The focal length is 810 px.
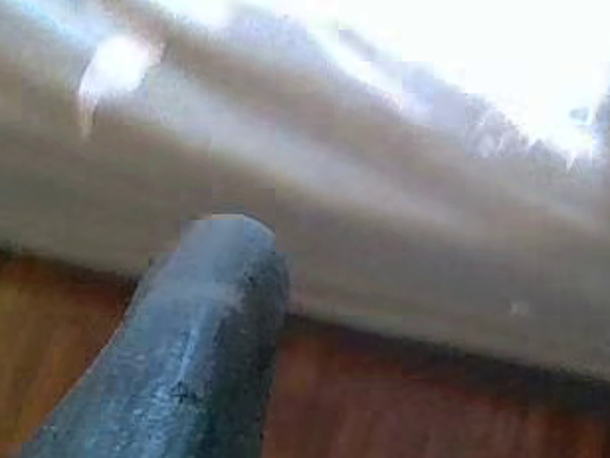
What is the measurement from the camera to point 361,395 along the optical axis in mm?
697

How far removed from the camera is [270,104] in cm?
30.0

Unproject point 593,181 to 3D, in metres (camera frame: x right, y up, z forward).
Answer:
(0.105, 0.017, 0.283)

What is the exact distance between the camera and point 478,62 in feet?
0.955

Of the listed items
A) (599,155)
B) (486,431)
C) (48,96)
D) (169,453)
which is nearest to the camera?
(169,453)

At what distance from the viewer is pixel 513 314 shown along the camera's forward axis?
0.359 meters

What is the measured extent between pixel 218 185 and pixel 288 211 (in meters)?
0.029

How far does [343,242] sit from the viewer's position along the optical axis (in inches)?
13.01

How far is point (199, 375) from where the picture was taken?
0.067m

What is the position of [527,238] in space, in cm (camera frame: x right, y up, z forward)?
(8.4, -0.4, 29.6)

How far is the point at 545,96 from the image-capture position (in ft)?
0.938

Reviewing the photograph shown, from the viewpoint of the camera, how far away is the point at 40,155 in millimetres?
347

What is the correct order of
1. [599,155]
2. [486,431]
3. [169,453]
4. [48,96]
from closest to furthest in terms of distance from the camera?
[169,453] < [599,155] < [48,96] < [486,431]

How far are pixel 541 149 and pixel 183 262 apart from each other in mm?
223

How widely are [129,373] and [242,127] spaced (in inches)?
9.53

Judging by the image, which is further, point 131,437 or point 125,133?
point 125,133

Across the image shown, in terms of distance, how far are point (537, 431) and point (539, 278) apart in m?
0.420

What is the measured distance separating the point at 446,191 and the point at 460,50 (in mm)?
52

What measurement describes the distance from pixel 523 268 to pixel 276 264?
227mm

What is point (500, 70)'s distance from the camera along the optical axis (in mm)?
290

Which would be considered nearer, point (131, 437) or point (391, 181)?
point (131, 437)

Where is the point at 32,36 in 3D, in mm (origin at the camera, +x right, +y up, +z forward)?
(-99, 71, 311)

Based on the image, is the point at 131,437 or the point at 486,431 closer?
the point at 131,437
